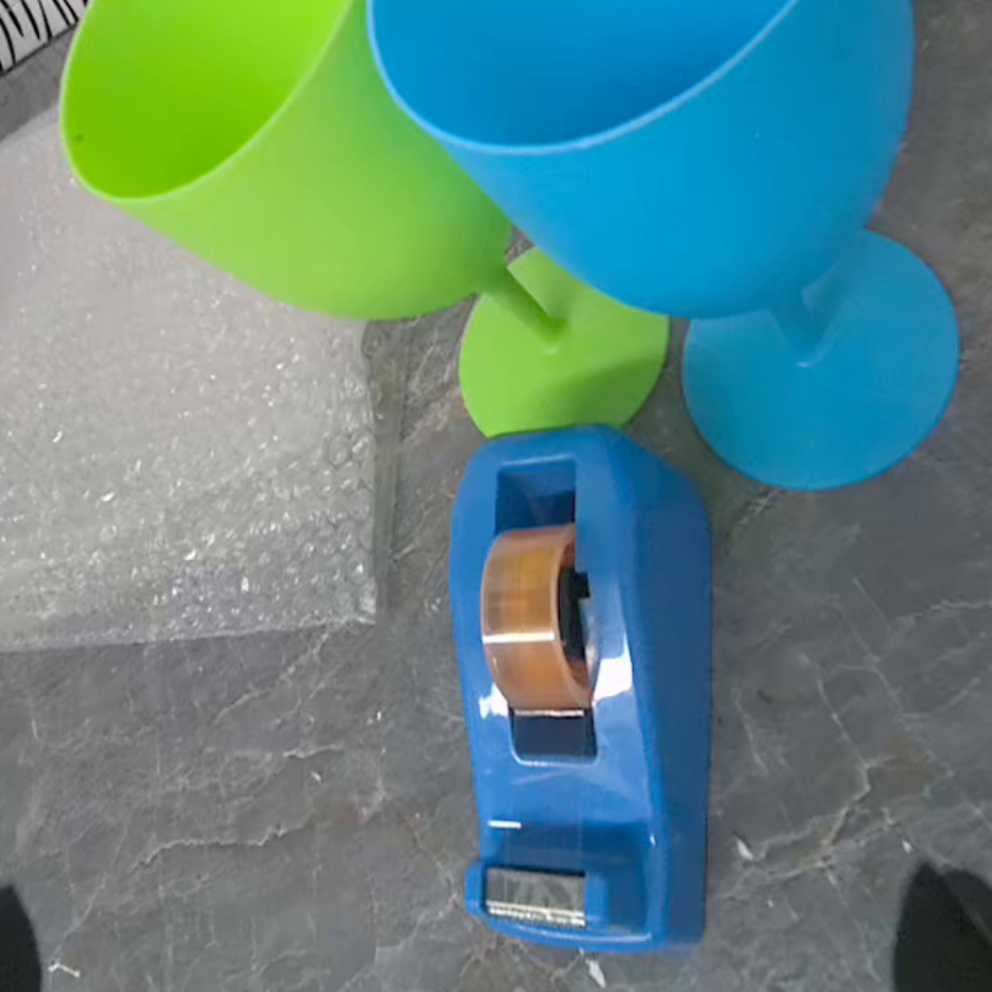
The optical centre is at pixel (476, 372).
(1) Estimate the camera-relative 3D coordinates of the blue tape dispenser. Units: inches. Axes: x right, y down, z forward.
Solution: 1.1, 1.5, 9.4
